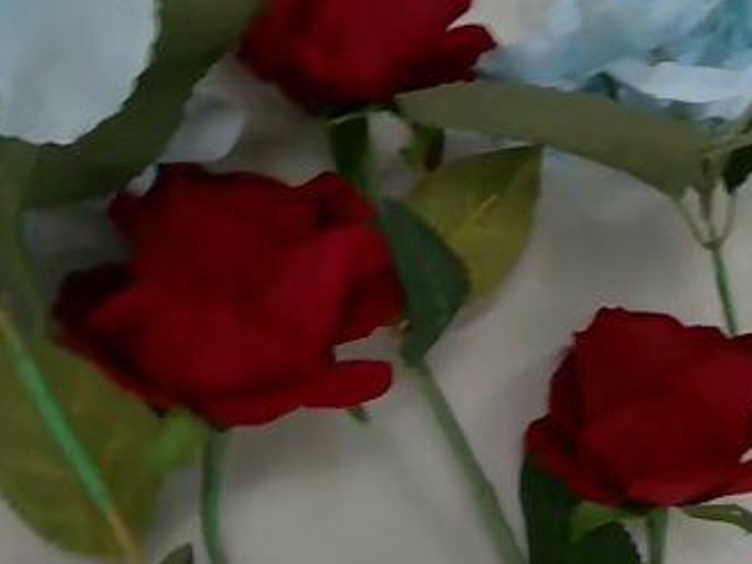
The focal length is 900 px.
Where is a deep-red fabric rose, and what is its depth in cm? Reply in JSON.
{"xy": [627, 405], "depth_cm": 28.8}
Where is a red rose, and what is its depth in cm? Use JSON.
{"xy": [216, 297], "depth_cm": 21.5}
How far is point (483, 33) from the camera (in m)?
0.283
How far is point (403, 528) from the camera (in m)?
0.293
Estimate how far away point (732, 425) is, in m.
0.289
